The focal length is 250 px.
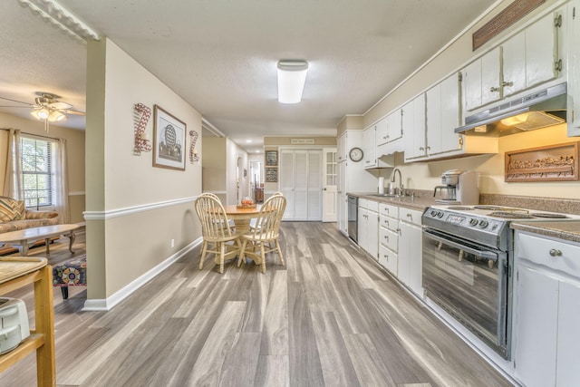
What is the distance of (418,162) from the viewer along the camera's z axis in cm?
324

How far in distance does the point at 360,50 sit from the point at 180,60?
6.23ft

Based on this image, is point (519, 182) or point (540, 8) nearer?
point (540, 8)

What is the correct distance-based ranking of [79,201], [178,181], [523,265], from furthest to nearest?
[79,201] > [178,181] > [523,265]

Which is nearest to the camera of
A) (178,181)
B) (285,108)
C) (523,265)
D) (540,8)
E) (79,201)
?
(523,265)

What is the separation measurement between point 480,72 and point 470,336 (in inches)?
77.9

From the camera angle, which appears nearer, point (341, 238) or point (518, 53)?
point (518, 53)

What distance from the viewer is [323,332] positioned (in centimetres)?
184

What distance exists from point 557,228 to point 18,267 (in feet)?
7.85

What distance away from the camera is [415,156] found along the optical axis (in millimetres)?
2920

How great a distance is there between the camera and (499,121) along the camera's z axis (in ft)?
5.92

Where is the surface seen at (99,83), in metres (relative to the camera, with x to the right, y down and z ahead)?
(-1.69, -0.97, 2.18)

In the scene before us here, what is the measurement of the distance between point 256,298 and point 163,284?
44.9 inches

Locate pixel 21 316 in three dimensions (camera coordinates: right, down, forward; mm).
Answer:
(-1105, 507, 1012)

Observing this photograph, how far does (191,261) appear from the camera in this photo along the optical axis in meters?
3.53

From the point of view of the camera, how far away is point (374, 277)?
2875mm

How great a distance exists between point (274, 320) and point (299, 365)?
0.53 meters

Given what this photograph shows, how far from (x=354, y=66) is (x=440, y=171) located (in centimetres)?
158

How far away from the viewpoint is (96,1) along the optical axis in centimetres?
180

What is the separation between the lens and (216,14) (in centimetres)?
195

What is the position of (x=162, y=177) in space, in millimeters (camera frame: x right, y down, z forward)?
(-1682, -216, 3250)

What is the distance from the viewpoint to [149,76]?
293cm

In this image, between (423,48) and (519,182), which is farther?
(423,48)
